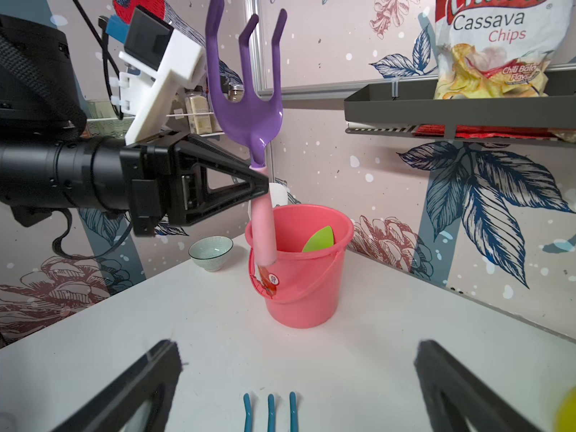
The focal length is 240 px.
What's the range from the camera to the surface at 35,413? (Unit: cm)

38.2cm.

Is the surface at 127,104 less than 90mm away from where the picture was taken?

No.

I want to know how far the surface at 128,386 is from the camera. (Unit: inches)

2.9in.

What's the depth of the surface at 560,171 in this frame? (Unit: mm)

416mm.

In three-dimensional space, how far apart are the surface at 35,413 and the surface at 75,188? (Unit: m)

0.410m.

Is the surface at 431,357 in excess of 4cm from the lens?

Yes.

